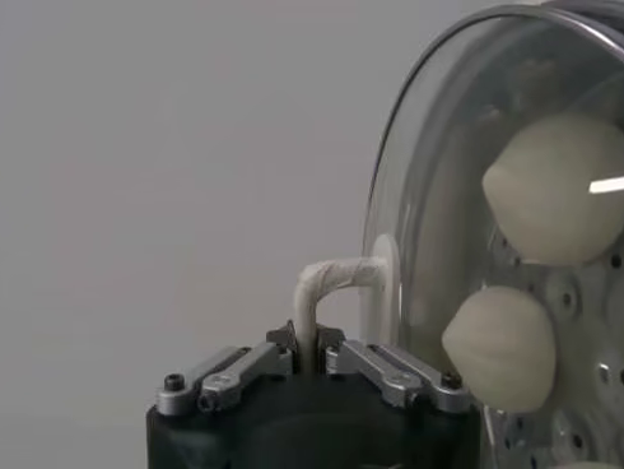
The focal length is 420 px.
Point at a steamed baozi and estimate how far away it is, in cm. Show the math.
Pixel: (558, 186)
Opposite edges: (533, 123), (599, 255)
Size in the image = √((599 - 533)² + (255 - 123)²) = 148 px
Real size ≈ 7.1 cm
Distance from the camera = focal length · real size / size in the image = 420 · 7.1 / 148 = 20.1 cm
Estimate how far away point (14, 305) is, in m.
0.505
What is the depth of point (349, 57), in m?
0.538
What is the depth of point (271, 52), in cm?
53.8
